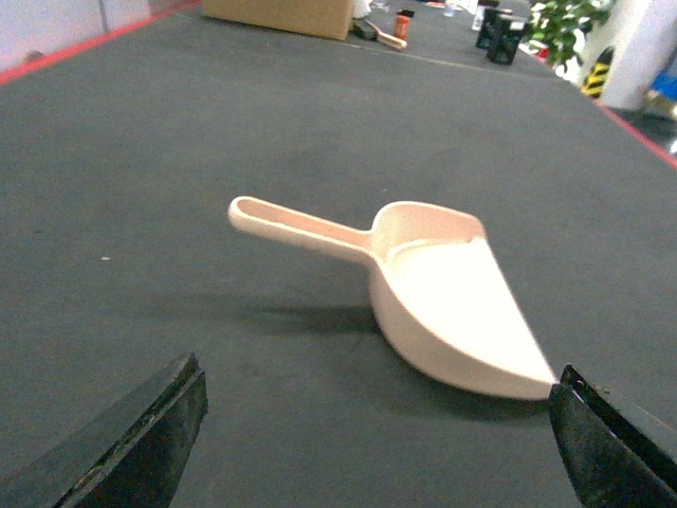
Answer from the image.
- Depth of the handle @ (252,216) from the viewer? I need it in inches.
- 12.9 in
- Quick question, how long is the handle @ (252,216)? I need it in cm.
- 11.6 cm
